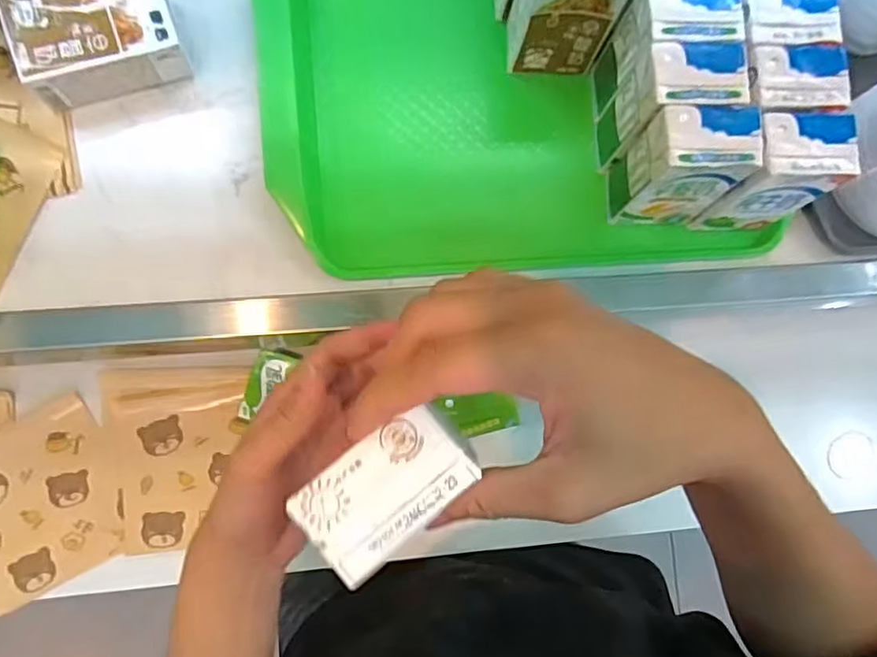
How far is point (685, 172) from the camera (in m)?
0.425
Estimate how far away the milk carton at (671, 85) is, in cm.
45.0
